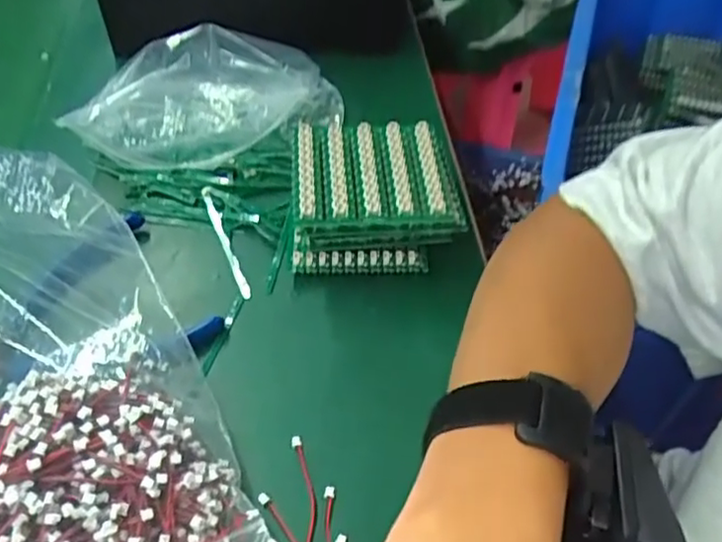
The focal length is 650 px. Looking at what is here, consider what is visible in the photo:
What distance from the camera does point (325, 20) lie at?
69.7cm

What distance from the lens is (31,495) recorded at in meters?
0.25

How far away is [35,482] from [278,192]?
0.23 metres

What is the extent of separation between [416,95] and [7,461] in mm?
490

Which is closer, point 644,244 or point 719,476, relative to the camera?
point 644,244

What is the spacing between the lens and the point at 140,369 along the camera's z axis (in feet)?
1.07

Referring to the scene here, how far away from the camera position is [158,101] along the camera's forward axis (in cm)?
44.8

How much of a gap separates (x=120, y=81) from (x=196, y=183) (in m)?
0.10

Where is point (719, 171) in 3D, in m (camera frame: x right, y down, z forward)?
(0.159, -0.044, 0.282)

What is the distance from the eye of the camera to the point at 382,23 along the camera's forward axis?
0.67m

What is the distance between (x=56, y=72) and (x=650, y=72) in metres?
0.74

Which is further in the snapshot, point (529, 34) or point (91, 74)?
point (529, 34)

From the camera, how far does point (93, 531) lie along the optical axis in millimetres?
254

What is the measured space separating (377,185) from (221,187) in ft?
0.38

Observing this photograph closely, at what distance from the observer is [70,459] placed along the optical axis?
0.26 m

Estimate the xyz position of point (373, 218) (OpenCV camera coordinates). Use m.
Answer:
(0.007, -0.029, 0.357)

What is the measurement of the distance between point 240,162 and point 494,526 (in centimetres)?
30.0

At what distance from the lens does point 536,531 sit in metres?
0.21

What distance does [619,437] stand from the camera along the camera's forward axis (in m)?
0.28

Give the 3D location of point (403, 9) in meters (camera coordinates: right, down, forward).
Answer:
(0.041, -0.252, 0.624)

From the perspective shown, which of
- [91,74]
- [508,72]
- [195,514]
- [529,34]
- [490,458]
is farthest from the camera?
[508,72]

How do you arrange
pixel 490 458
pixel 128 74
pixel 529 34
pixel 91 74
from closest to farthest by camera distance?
pixel 490 458
pixel 128 74
pixel 91 74
pixel 529 34

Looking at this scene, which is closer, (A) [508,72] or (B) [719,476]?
(B) [719,476]
